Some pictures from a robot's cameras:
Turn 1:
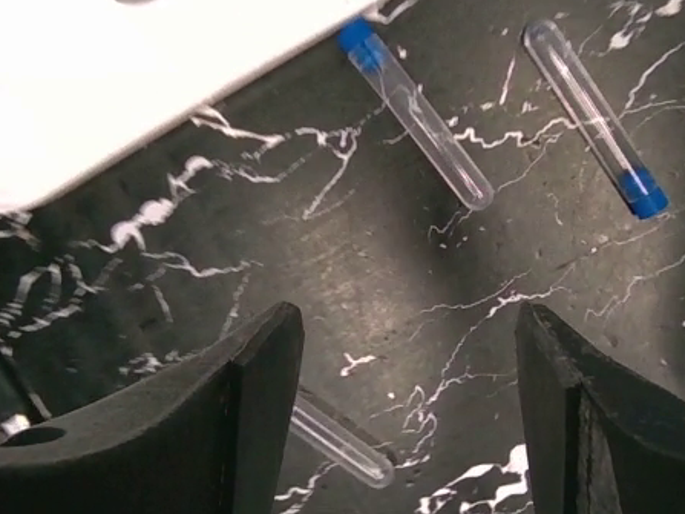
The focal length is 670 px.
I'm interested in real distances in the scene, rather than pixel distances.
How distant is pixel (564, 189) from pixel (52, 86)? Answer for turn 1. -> 202 mm
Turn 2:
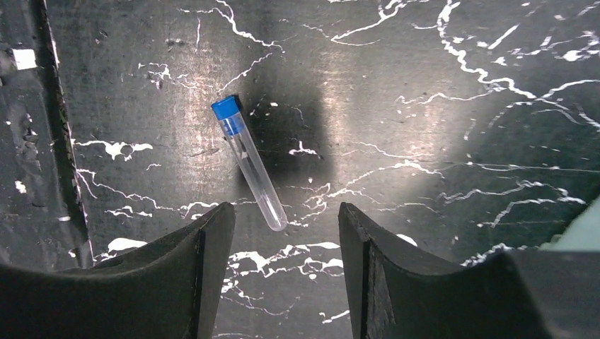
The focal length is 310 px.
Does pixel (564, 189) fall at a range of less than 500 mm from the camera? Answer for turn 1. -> yes
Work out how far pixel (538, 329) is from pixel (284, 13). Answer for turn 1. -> 173 mm
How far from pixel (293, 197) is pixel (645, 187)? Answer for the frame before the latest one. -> 136 mm
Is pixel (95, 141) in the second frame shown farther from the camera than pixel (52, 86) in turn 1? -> no
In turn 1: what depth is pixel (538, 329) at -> 121 mm
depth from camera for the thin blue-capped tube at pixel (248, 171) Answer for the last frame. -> 180 mm
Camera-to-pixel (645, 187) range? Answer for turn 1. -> 233 mm
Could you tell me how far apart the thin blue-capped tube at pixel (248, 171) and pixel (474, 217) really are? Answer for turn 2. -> 153 mm
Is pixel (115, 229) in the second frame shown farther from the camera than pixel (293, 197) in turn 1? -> no
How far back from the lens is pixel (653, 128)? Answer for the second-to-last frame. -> 238 mm
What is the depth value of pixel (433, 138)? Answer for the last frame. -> 185 mm
